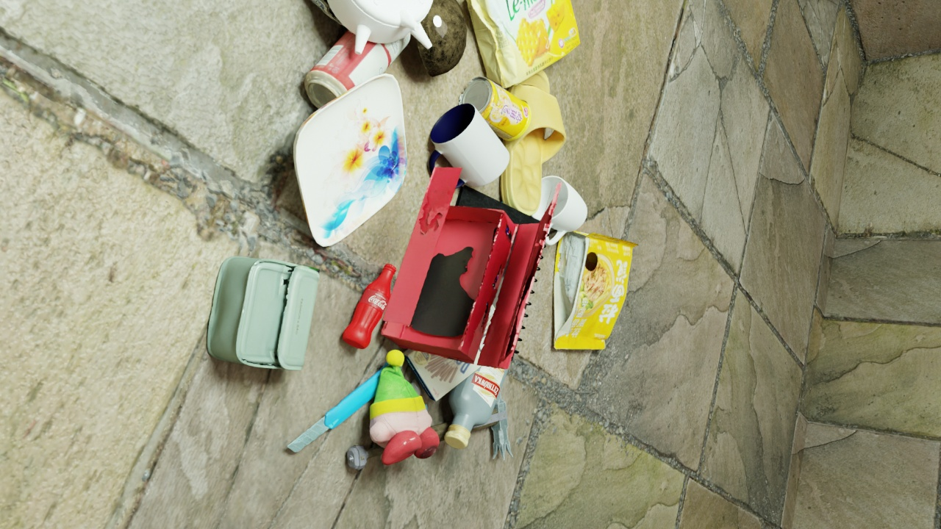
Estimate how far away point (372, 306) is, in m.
0.874
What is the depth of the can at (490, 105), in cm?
104.9
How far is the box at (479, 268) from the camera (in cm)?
86.9
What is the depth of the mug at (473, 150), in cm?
99.6
